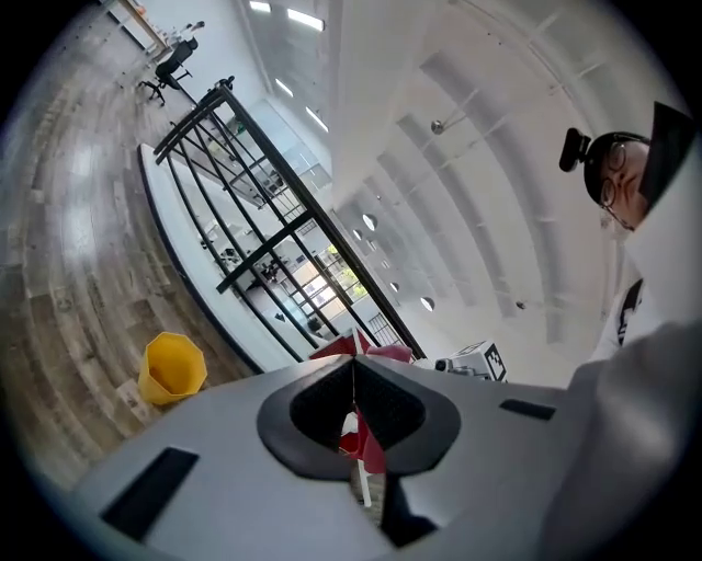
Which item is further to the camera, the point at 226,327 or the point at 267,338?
the point at 267,338

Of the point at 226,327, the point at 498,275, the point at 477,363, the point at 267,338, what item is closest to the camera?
the point at 477,363

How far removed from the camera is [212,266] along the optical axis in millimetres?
1042

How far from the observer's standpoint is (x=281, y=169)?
887mm

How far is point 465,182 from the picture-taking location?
2422 millimetres

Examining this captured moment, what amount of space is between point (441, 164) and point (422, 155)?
0.46 meters

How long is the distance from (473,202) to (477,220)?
0.41 meters

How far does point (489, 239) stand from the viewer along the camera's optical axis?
275.3 cm

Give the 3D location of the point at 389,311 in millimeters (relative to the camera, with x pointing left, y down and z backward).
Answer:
(-256, 234, -1076)

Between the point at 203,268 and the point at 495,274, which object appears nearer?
the point at 203,268

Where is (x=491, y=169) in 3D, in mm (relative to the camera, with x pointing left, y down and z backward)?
(-2153, -1653, -1820)

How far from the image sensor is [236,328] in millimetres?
942

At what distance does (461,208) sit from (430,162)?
1.13 metres

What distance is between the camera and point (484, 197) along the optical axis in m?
2.29

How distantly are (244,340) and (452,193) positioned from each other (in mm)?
3955

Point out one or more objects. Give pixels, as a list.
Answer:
- bin (173, 367)

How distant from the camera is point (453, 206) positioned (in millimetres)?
3053

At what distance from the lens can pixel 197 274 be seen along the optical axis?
874 millimetres
